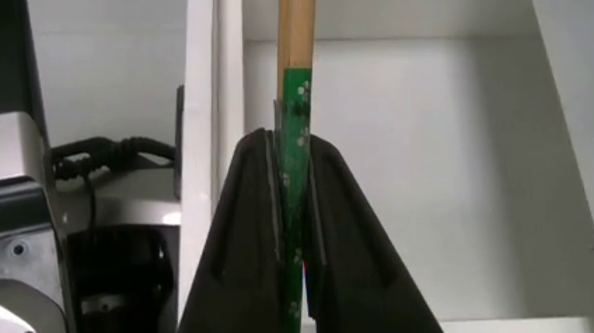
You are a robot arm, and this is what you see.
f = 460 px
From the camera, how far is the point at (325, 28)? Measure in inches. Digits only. 18.2
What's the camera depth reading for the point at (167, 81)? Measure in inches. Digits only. 35.5
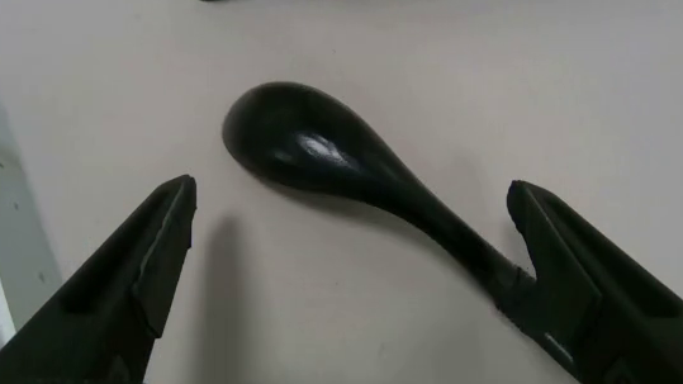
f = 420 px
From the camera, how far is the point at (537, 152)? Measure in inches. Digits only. 5.9
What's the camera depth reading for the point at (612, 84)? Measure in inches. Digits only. 6.6
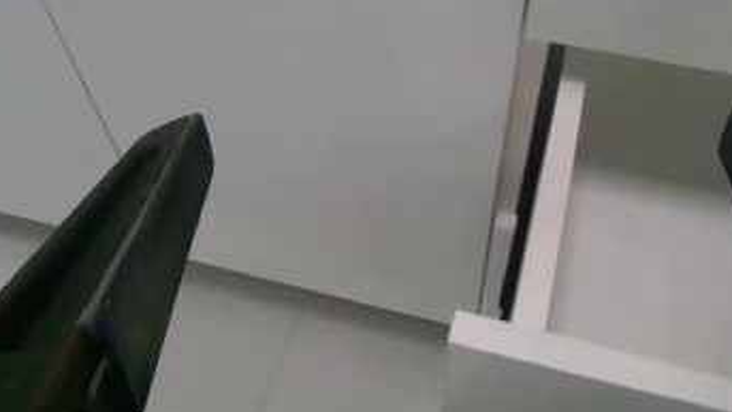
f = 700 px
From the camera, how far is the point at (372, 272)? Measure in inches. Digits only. 26.2
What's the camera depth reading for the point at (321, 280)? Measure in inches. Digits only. 28.0
